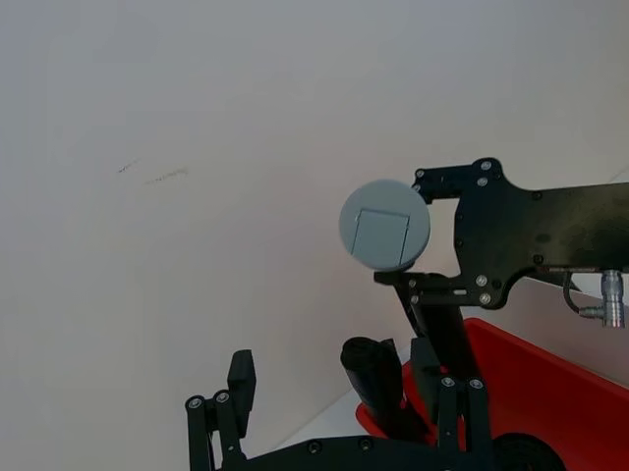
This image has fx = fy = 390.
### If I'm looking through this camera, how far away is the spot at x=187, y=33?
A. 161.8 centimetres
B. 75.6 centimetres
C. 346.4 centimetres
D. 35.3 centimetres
D.

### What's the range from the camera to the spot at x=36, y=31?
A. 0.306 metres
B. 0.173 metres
A.

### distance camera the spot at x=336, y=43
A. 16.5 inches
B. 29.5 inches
A.

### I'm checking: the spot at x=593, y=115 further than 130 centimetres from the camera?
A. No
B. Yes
A.

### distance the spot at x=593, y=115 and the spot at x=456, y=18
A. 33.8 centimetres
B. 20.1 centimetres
A.

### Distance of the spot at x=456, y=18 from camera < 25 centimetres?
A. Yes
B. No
B.

